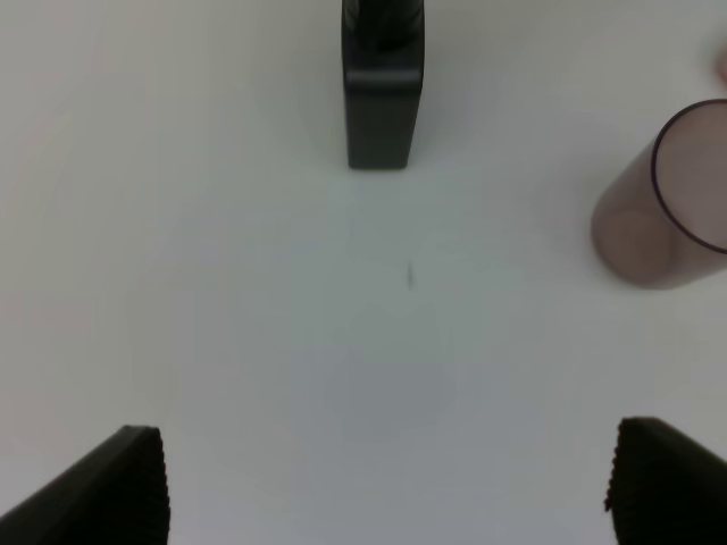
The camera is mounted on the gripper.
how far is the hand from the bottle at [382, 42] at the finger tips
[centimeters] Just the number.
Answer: 20.3
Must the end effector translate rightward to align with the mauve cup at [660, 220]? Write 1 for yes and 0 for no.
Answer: 1
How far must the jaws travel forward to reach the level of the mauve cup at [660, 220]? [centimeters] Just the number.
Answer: 17.3
